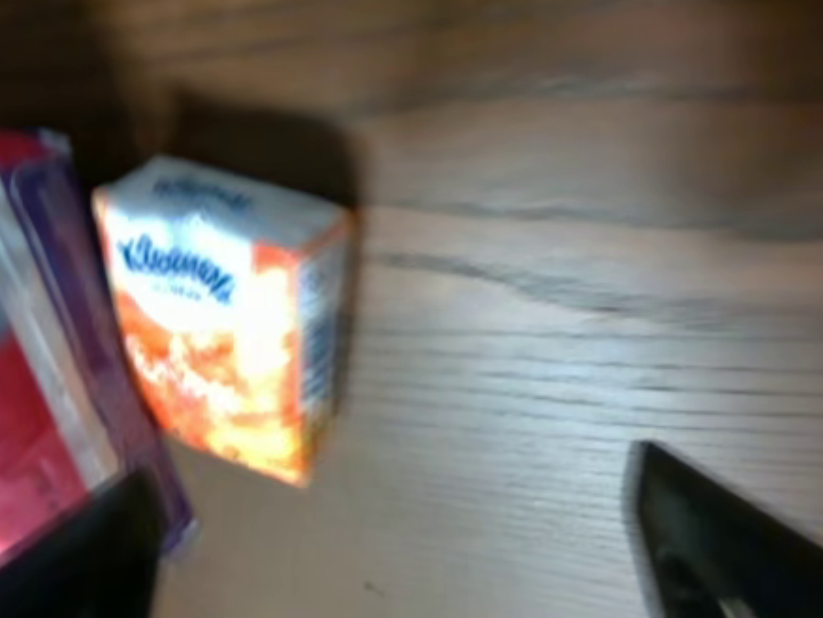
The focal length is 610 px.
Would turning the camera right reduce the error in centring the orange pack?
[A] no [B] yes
[A] no

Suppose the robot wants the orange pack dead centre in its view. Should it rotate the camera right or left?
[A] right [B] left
[B] left

